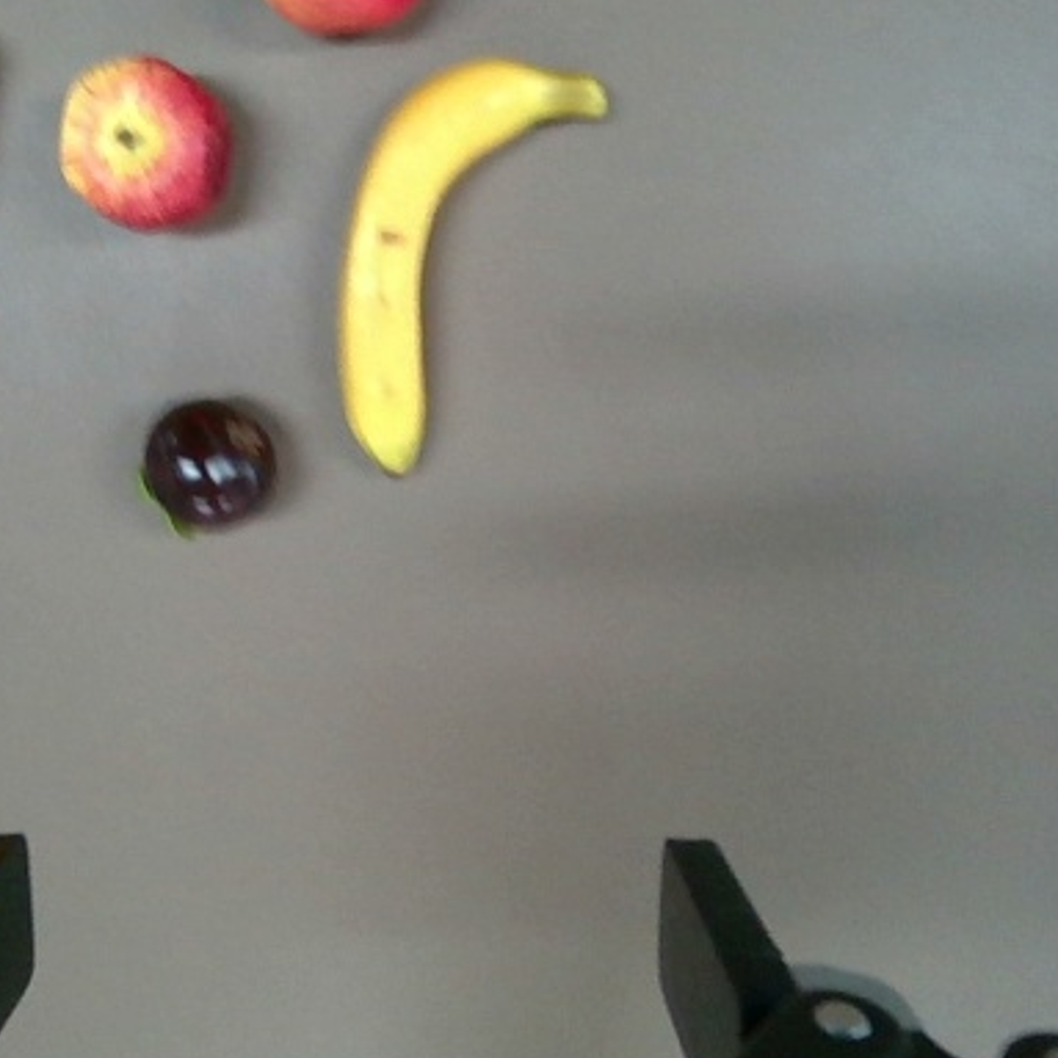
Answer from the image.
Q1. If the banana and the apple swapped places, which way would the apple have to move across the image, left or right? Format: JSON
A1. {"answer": "right"}

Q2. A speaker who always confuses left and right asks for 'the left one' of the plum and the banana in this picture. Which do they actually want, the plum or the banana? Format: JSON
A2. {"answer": "the banana"}

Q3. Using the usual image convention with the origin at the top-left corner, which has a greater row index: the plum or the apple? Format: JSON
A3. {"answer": "the plum"}

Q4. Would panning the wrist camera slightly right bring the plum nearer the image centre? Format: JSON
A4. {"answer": "no"}

